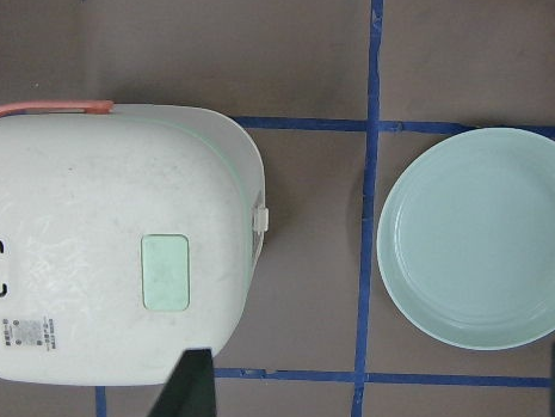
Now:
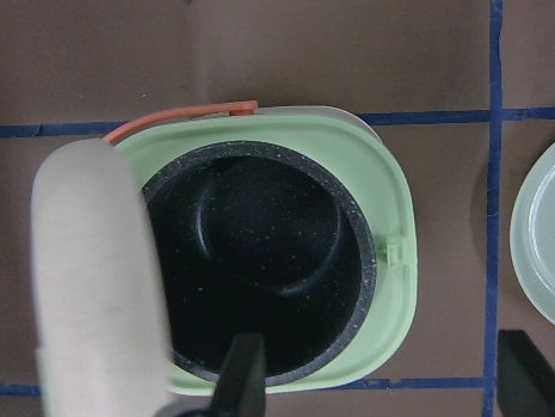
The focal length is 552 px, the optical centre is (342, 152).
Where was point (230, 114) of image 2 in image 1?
[84, 111]
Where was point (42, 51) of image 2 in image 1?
out of view
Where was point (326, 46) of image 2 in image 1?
[214, 49]
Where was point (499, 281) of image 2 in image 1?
[371, 281]
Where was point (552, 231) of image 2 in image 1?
[419, 237]
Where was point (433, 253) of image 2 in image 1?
[309, 253]
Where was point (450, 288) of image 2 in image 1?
[324, 286]
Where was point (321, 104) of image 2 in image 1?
[207, 105]
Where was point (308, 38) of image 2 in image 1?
[197, 41]
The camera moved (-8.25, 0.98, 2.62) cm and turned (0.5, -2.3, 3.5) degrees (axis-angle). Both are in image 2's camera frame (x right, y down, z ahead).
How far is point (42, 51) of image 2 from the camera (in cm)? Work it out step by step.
Same point in image 1: out of view, so can't triangulate
Depth by eye ≈ 45.5 cm
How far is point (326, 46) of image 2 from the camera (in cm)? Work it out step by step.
Same point in image 1: (214, 49)
Lens distortion: small
With the camera's turn undone = (214, 49) rotated by (-0.5, 2.3, -3.5) degrees = (231, 62)
Shift in x = 231 − 326 = -95 px
Pixels from centre = 231 − 342 = -111 px
Depth = (focal length × move right − pixels from centre × move ahead) / shift = (552 × (-8.25) − (-111) × 2.62) / (-95) = (-4554 − (-290.82)) / (-95) = -4263.18 / (-95) = 44.9 cm
